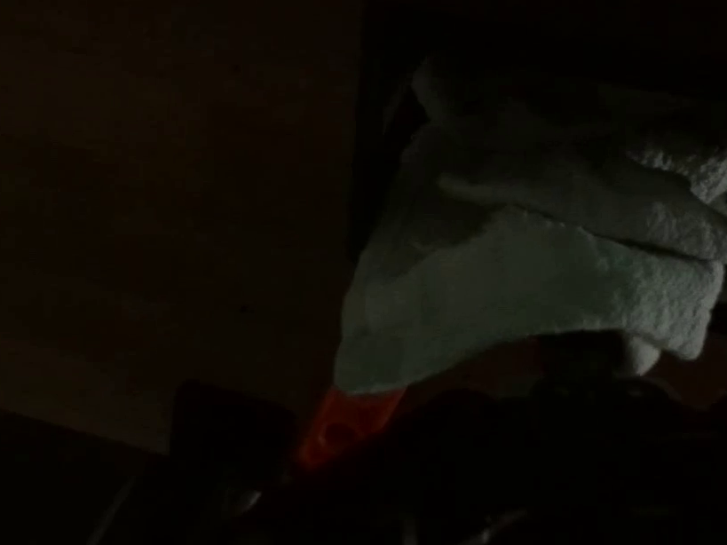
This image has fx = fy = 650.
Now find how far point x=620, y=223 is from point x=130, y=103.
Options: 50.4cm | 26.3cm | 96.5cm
26.3cm
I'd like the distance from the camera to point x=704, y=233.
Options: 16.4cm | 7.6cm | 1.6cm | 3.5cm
16.4cm
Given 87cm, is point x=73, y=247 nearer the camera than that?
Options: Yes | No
Yes
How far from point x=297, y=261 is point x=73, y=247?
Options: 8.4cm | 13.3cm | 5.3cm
13.3cm
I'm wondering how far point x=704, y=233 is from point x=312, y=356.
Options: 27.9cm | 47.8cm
27.9cm
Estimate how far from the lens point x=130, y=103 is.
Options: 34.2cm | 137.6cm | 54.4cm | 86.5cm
34.2cm
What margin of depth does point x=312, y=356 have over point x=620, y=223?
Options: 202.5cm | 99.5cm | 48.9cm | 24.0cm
24.0cm
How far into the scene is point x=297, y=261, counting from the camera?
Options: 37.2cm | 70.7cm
37.2cm
